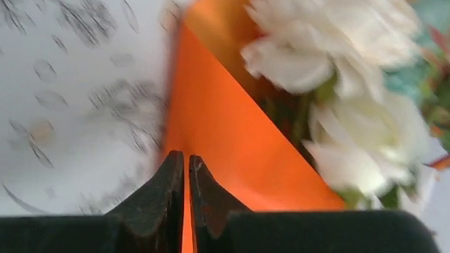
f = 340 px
Input: What is the Euclidean distance from the gripper fingertips to the paper at x=229, y=125?
1) 28 mm
2) 59 mm
3) 6 mm
4) 13 mm
Output: 1
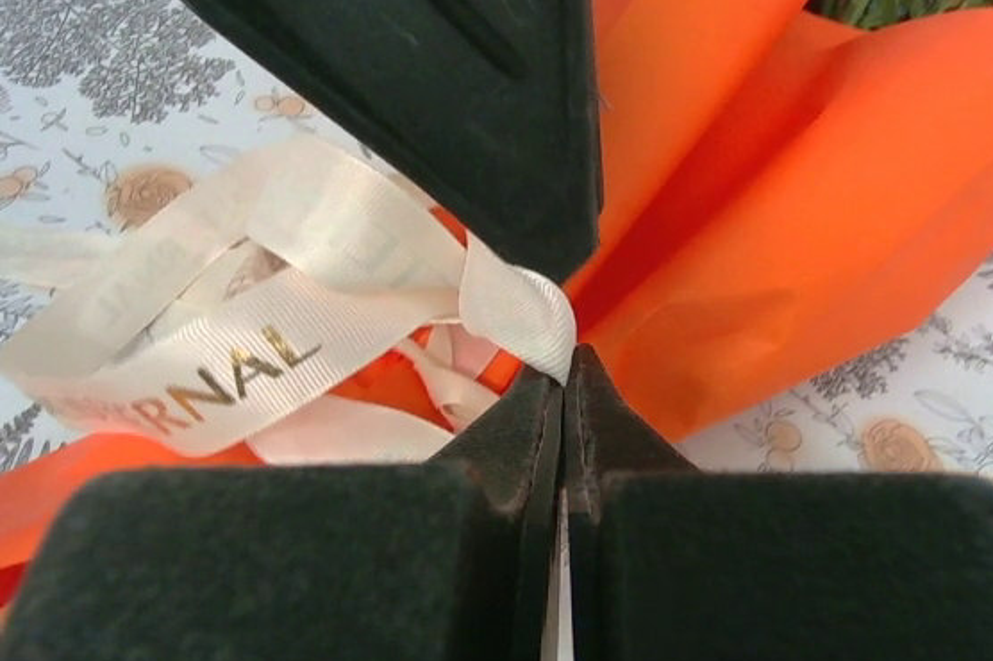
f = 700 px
Input: What is the Euclidean distance from the gripper fingertips to the paper at x=858, y=200?
1) 111 mm
2) 62 mm
Output: 1
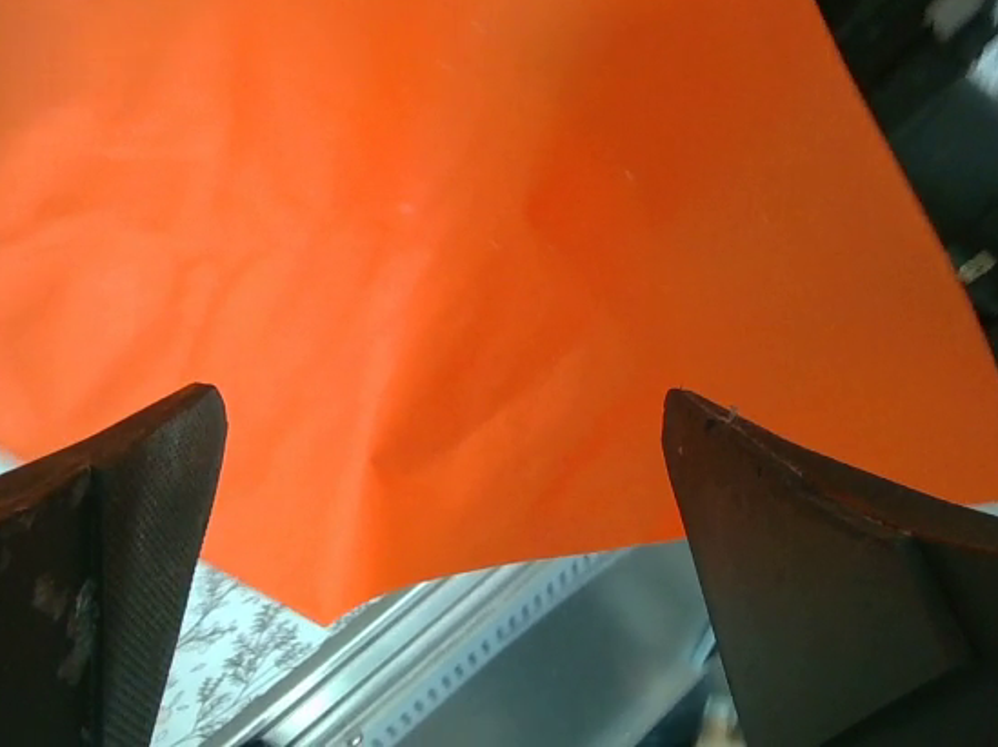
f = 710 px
Input: What is the Euclidean distance from the gripper fingertips to the paper at x=406, y=148?
1) 116 mm
2) 250 mm
Output: 1
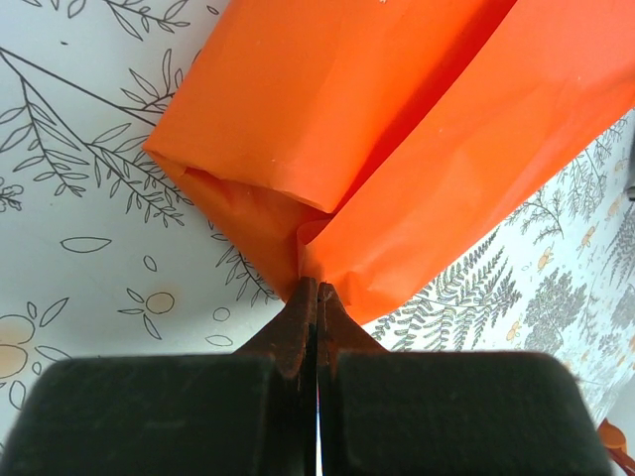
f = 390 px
Input: What is the Euclidean distance from the gripper fingertips to the orange paper at x=397, y=129?
1) 42 mm
2) 67 mm
3) 107 mm
Output: 2
